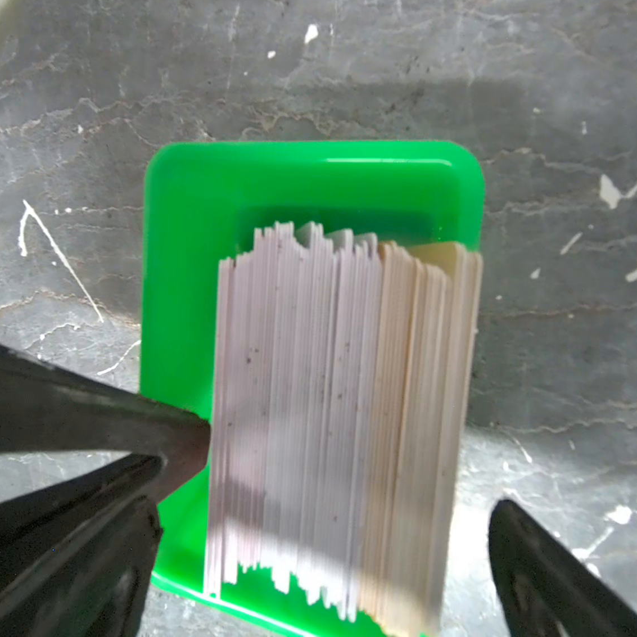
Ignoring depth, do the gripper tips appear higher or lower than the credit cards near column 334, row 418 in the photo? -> lower
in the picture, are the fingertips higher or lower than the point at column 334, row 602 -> higher
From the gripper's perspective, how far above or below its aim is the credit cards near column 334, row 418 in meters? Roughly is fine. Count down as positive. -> -0.02
